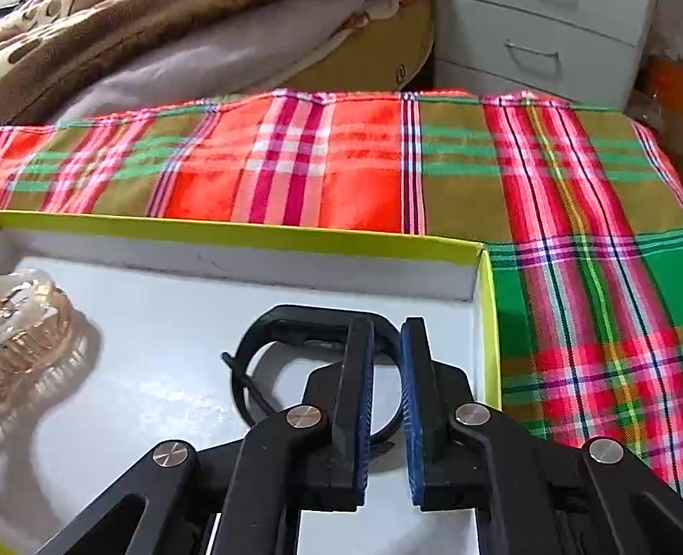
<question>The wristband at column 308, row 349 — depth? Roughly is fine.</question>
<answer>0.17 m</answer>
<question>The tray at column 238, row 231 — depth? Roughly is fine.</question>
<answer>0.17 m</answer>
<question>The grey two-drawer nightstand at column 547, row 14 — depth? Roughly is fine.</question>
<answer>0.55 m</answer>
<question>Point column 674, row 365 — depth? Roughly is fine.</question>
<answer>0.14 m</answer>
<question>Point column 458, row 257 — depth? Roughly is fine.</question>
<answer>0.15 m</answer>
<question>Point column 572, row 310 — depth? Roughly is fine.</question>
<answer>0.16 m</answer>
